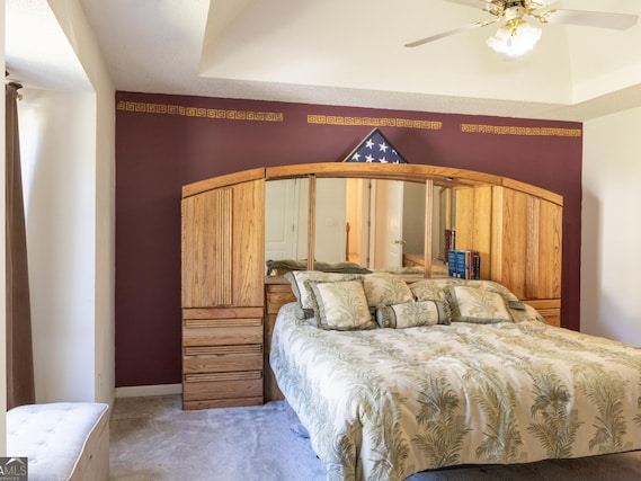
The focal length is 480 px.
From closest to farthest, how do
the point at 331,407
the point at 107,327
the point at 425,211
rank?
the point at 331,407, the point at 107,327, the point at 425,211

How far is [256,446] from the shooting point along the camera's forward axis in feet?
9.23

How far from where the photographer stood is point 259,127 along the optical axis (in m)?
3.93

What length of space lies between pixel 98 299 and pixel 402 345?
185cm

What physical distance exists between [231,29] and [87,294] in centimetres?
200

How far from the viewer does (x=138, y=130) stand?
3.70 metres

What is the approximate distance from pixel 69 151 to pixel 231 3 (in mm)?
1359

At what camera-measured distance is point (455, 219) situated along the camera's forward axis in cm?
410

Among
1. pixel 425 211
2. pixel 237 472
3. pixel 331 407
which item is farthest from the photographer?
pixel 425 211

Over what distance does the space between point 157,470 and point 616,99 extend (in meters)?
4.23

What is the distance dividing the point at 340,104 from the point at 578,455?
118 inches

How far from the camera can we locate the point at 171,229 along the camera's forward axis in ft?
12.5

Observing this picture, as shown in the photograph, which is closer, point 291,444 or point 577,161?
point 291,444

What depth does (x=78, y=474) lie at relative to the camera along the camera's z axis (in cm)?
181

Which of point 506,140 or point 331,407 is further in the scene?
point 506,140

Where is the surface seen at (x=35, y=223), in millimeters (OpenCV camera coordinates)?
(-1637, -97, 2734)

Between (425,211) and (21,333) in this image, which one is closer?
(21,333)

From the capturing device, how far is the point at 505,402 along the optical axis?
2.08 m

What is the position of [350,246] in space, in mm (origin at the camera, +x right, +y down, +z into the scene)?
(245, 46, 3862)

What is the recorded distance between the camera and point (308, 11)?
133 inches

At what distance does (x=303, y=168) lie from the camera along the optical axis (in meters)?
3.67

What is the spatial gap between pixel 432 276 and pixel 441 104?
1.45 metres

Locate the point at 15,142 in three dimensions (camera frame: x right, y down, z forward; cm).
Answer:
(-158, -51, 246)
